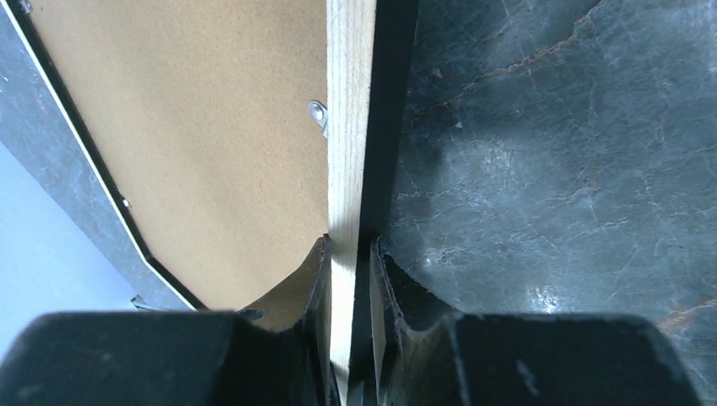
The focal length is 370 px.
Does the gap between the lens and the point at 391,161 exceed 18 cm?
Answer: No
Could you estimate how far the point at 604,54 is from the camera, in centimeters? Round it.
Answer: Approximately 12 cm.
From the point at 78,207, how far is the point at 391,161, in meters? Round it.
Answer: Around 0.61 m, point to point.
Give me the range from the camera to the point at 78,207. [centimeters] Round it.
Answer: I'd say 55 cm.
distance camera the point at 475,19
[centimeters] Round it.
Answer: Close to 13 cm.
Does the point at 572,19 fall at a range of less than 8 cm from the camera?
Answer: No
